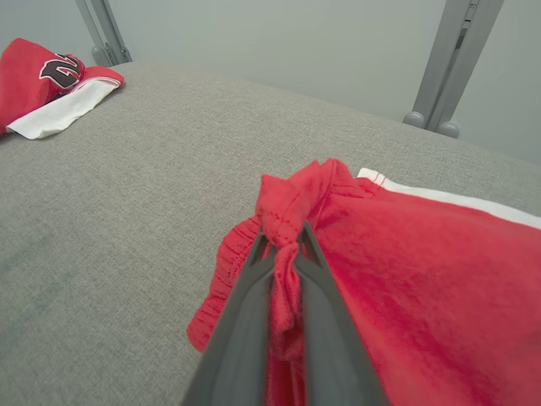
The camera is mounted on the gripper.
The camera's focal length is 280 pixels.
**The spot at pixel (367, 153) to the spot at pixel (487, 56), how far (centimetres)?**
Close to 36.9 cm.

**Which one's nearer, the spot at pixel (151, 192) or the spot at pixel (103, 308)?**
The spot at pixel (103, 308) is nearer the lens.

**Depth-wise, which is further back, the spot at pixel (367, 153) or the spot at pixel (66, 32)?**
The spot at pixel (66, 32) is deeper.

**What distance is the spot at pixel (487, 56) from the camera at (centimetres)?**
Close to 43.7 cm.

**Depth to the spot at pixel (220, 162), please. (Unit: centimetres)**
Roughly 26.2 cm from the viewpoint.

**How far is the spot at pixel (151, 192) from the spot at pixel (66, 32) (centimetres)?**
Roughly 93.0 cm.

